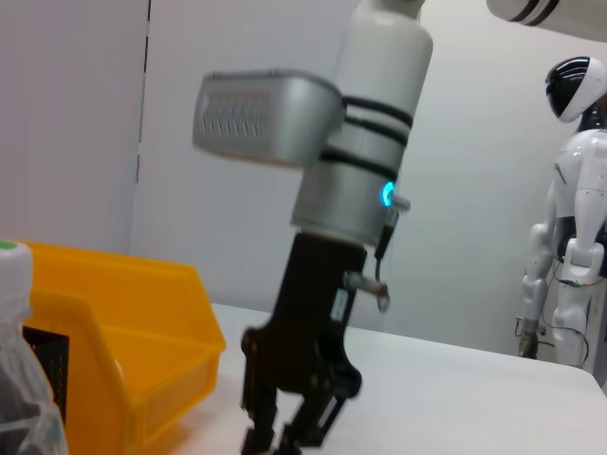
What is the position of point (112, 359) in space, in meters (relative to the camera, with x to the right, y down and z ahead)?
(-0.107, 0.076, 0.338)

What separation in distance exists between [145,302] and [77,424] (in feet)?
0.44

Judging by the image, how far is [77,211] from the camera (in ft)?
2.40

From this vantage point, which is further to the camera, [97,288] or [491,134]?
[491,134]

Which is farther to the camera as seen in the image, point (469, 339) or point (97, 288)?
point (469, 339)

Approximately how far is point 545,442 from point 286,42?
0.60 meters

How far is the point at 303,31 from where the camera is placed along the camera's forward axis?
82.1cm

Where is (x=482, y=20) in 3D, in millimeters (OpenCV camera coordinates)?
(773, -878, 2439)

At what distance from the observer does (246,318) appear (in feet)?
2.58

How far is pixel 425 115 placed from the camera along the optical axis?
2527mm

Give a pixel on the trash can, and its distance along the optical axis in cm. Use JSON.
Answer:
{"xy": [124, 352], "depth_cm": 47.4}

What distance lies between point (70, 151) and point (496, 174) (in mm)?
2128

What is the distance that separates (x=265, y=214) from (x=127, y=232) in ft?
0.70

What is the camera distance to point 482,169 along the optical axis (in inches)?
98.65

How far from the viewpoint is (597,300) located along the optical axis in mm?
1807

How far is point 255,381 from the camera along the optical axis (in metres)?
0.36

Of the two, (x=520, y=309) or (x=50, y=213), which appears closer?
(x=50, y=213)

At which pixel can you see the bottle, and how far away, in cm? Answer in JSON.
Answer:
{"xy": [17, 380], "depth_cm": 15.9}

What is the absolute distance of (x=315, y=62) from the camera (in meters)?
0.82
